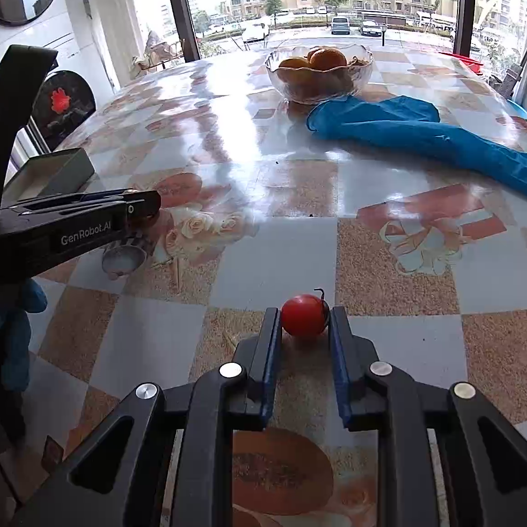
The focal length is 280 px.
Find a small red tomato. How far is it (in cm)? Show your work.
Position in the image: (305, 312)
Opposite edges: (304, 294), (304, 337)
Apparent size = 337 - 294 = 43 px
True size: about 1.9 cm
Depth = focal length * true size / apparent size = 280 * 1.9 / 43 = 12.4 cm
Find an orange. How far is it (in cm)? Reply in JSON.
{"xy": [328, 57], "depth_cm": 24.0}
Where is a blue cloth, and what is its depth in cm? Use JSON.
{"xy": [404, 123], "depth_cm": 19.7}
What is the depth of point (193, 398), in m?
0.06
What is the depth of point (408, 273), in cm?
14.2
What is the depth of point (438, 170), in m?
0.19
